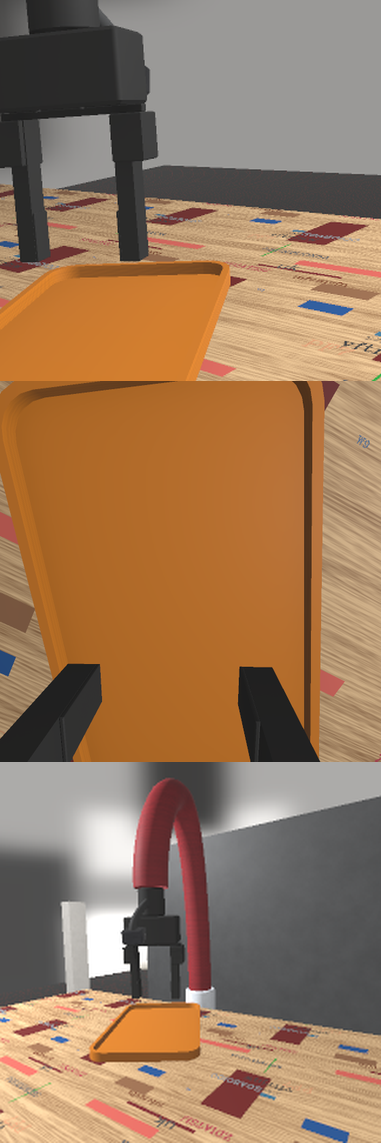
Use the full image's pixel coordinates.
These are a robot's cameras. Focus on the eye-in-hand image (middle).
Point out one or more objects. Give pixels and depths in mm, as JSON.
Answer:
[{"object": "tray", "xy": [172, 550], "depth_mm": 180}]

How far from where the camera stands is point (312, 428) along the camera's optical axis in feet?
0.491

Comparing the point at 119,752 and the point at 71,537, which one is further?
the point at 119,752

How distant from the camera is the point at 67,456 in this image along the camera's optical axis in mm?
167

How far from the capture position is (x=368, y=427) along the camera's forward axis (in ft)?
0.533

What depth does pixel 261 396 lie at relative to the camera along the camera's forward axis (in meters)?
0.157

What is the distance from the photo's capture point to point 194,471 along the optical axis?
0.550 ft

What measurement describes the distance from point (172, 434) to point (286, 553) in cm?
10.1

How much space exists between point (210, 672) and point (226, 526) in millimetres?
105

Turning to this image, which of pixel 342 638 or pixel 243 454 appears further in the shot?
pixel 342 638

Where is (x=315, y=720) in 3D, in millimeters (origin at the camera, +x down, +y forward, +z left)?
(105, 196, -88)

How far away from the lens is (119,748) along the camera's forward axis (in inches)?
8.67

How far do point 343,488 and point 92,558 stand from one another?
0.539ft

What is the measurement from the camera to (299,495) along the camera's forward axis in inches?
6.69

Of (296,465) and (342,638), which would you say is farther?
(342,638)

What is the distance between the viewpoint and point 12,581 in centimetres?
19.1

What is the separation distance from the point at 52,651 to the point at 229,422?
0.183m

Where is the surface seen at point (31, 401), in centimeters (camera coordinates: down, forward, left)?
(-9.7, 15.9, 9.1)
